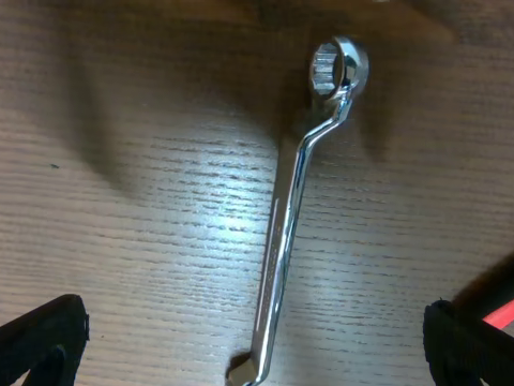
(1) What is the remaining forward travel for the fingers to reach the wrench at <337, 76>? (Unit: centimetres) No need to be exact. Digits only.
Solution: 3
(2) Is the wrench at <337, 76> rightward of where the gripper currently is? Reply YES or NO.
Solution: YES
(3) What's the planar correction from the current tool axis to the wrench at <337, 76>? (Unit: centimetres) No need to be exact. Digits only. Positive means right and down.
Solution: (2, -6)
